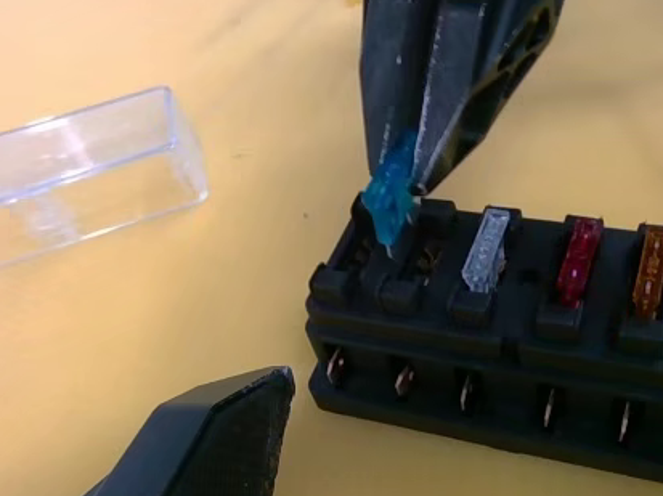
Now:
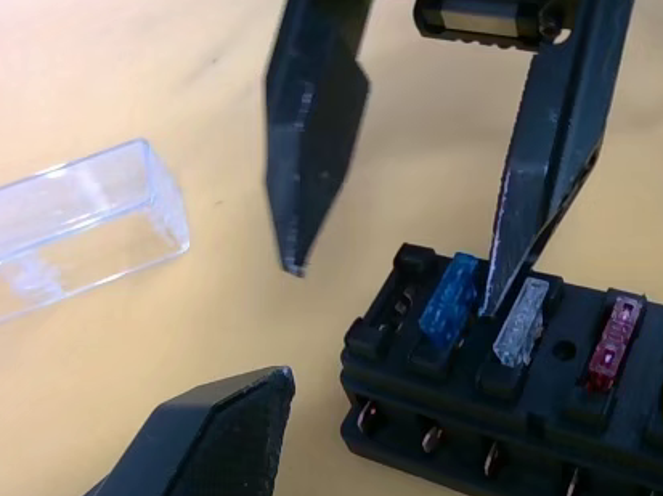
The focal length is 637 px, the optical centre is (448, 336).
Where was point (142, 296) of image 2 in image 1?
[157, 240]
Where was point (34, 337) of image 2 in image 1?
[47, 275]
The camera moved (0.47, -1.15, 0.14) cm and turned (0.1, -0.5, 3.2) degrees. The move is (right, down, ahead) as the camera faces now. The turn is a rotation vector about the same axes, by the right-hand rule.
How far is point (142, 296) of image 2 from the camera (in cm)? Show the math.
In image 1: (157, 240)
Lens distortion: small
Without the rotation = (157, 240) rotated by (-0.1, 0.5, -3.2) degrees = (159, 258)
Parallax in y = 258 − 296 = -38 px
Pixels from centre = 258 − 336 = -78 px
Depth = (focal length × move down − pixels from centre × move ahead) / parallax = (637 × (-1.15) − (-78) × 0.14) / (-38) = (-732.55 − (-10.92)) / (-38) = -721.63 / (-38) = 19.0 cm
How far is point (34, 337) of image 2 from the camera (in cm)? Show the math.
In image 1: (47, 275)
Lens distortion: small
Without the rotation = (47, 275) rotated by (-0.1, 0.5, -3.2) degrees = (52, 299)
Parallax in y = 299 − 337 = -38 px
Pixels from centre = 299 − 336 = -37 px
Depth = (focal length × move down − pixels from centre × move ahead) / parallax = (637 × (-1.15) − (-37) × 0.14) / (-38) = (-732.55 − (-5.18)) / (-38) = -727.37 / (-38) = 19.1 cm
